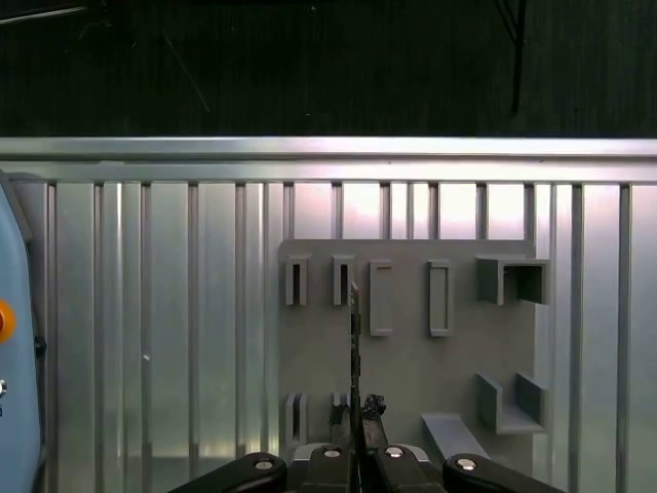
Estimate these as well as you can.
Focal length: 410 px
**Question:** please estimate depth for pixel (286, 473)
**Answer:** Estimated at 11.0 cm.

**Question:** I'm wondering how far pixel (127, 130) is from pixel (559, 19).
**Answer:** roughly 125.3 cm

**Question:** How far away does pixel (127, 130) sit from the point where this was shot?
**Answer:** Depth: 114.0 cm.

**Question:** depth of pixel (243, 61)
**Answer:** The depth is 112.6 cm.

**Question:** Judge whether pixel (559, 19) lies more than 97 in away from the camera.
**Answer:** no

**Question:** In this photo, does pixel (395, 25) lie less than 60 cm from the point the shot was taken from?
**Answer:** no

